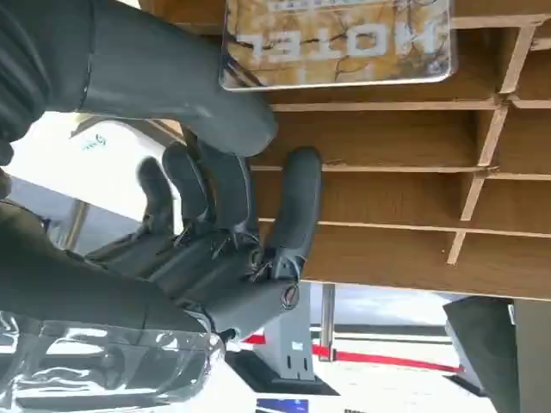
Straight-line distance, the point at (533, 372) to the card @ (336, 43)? 29 centimeters
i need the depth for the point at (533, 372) 27 centimeters
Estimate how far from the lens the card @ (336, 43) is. 9 centimeters
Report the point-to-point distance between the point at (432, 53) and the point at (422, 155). 5 centimeters
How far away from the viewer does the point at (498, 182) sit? 14 centimeters
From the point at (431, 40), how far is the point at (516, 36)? 2 centimeters
